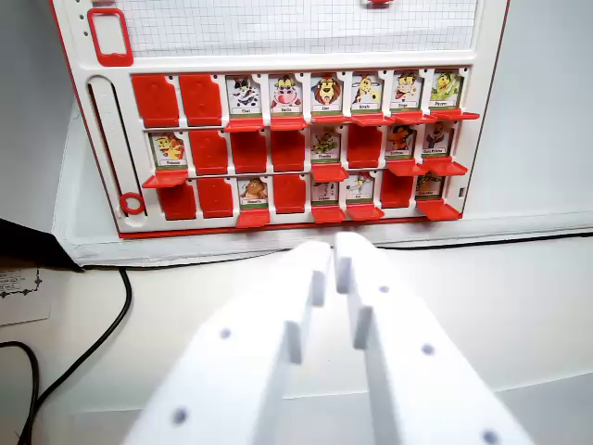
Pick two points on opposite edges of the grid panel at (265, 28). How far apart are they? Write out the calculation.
Actual size ≈ 24.5 cm
Opposite edges: (128, 28), (473, 28)
Size in pixels = 473 - 128 = 345 px
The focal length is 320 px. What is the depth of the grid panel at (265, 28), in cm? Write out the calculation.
Depth = focal length × actual size / size in pixels = 320 × 24.5 / 345 = 22.7 cm
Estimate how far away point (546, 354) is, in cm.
28.4
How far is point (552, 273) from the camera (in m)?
0.311
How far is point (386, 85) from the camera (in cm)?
24.9
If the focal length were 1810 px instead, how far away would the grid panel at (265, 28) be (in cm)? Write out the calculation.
Depth = focal length × actual size / size in pixels = 1810 × 24.5 / 345 = 128.5 cm
